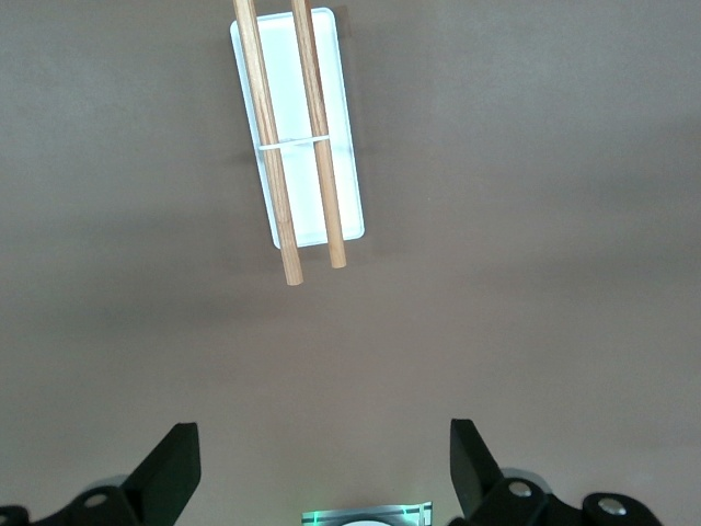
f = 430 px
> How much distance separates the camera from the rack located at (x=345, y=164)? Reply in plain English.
It's roughly 467 mm from the lens.
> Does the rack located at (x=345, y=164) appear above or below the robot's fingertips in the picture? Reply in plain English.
In the picture, the rack located at (x=345, y=164) is above the robot's fingertips.
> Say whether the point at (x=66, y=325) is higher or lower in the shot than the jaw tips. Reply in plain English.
The point at (x=66, y=325) is higher in the shot.
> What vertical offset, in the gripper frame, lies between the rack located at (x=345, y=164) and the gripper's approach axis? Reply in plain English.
148 mm up.
